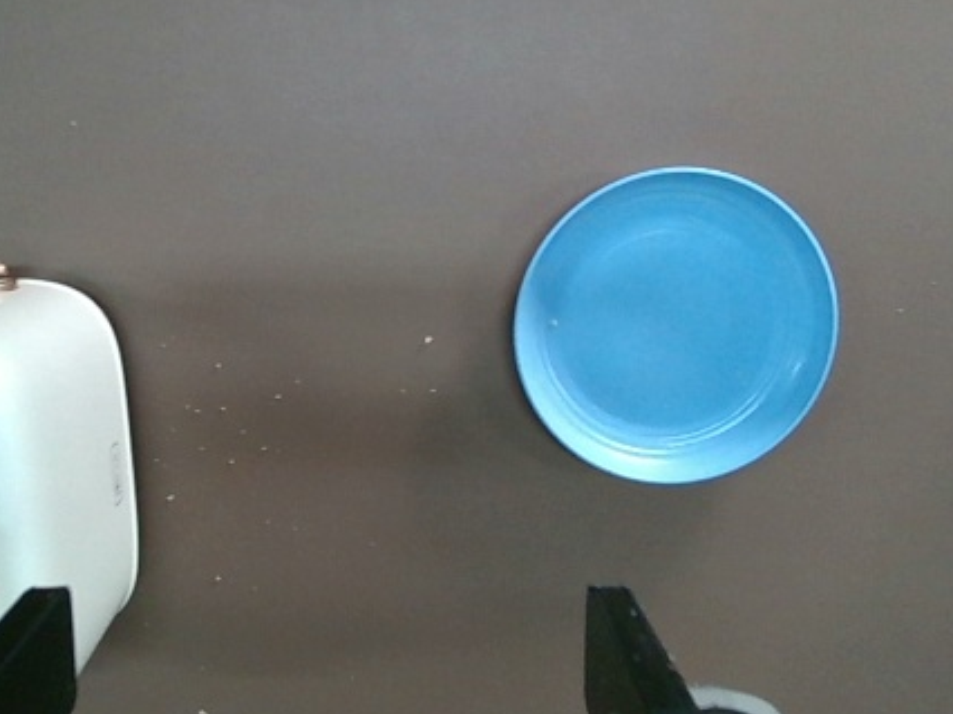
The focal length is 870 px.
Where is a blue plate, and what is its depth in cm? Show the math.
Position in the image: (676, 314)
Opposite edges: (515, 325), (837, 325)
Size in the image = 837 - 515 = 322 px
Physical size ≈ 19.7 cm
Depth = focal length × physical size / size in the image = 870 × 19.7 / 322 = 53.2 cm
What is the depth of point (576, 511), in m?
0.572
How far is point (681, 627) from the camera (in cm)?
58.5
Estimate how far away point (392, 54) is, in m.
0.528
